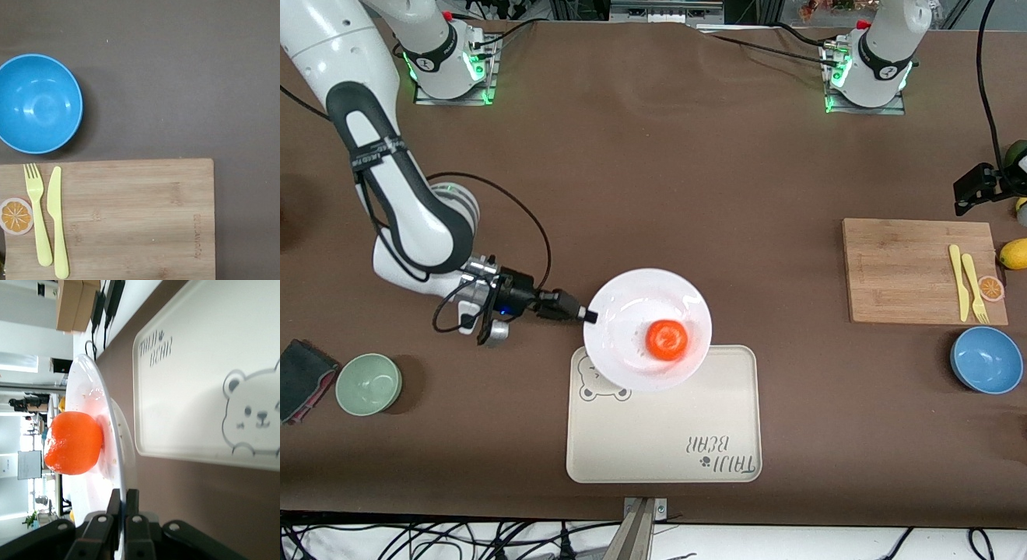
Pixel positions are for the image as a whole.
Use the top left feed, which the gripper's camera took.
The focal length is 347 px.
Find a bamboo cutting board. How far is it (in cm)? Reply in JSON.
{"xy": [111, 235], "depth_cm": 53.2}
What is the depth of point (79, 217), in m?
0.531
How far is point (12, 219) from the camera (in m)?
0.530
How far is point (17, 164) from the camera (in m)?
0.524
